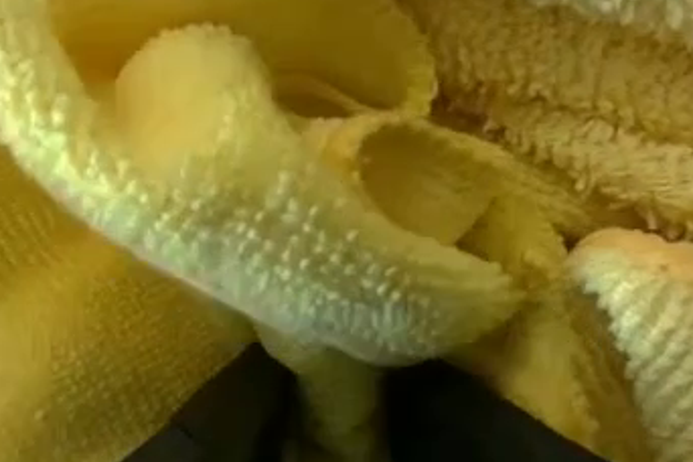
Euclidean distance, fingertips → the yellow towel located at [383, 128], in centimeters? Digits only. 4.3
